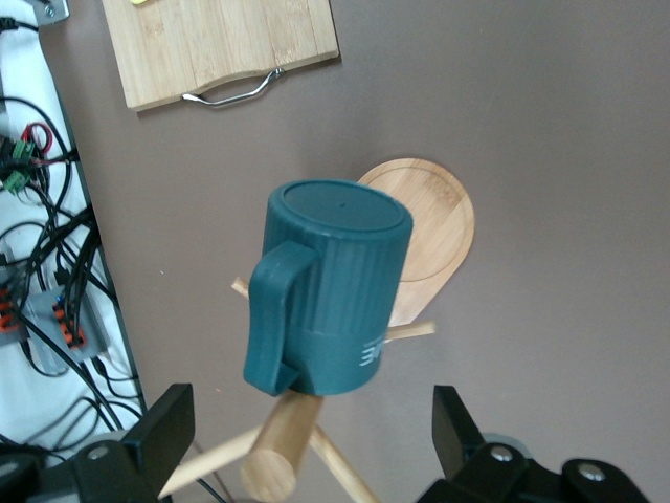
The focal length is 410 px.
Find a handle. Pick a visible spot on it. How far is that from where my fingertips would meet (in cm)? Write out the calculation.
Where the fingertips would meet: at (312, 409), depth ≈ 16.4 cm
Handle: at (283, 264), depth ≈ 17.3 cm
Ahead = object depth - fingertip depth = 17.3 - 16.4 = 0.9 cm
Right of the fingertips ≈ -1.3 cm
Down from the fingertips ≈ -5.9 cm
Total distance = sqrt(ahead^2 + right^2 + down^2) = sqrt(0.9^2 + (-1.3)^2 + (-5.9)^2) = 6.1 cm
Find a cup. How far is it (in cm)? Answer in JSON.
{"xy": [327, 275], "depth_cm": 18.7}
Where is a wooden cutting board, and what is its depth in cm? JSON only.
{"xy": [178, 47], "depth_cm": 43.0}
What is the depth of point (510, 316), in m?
0.434
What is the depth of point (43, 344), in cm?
46.4
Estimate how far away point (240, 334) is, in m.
0.477
